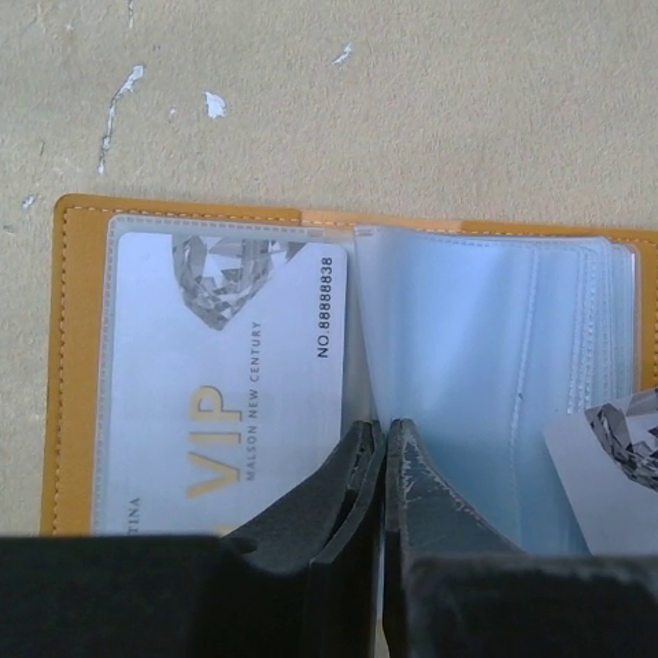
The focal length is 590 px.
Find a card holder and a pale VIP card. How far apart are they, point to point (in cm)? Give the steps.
Card holder: pixel (82, 213), depth ≈ 15.0 cm
Pale VIP card: pixel (221, 377), depth ≈ 14.7 cm
Gap in the image plane ≈ 5.6 cm
Depth gap = 15.0 - 14.7 = 0.3 cm
Distance = √(gap in the image plane² + depth gap²) = √(5.6² + 0.3²) = 5.6 cm
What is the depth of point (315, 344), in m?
0.148
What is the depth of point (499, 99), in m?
0.162
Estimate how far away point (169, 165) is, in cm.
15.3
